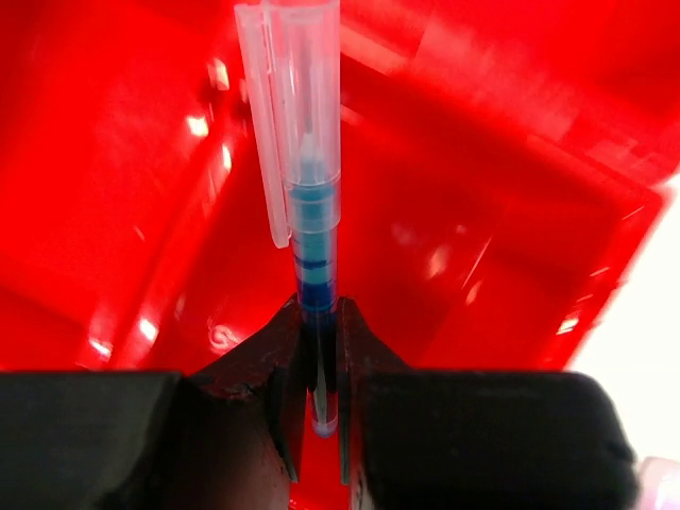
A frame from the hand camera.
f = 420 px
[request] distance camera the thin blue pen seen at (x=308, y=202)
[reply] 9.9 centimeters
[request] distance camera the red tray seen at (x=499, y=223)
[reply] 18.7 centimeters
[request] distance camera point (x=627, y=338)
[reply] 20.0 centimeters
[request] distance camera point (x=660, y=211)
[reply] 11.3 centimeters
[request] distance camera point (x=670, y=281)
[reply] 19.6 centimeters
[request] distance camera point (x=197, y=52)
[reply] 17.5 centimeters
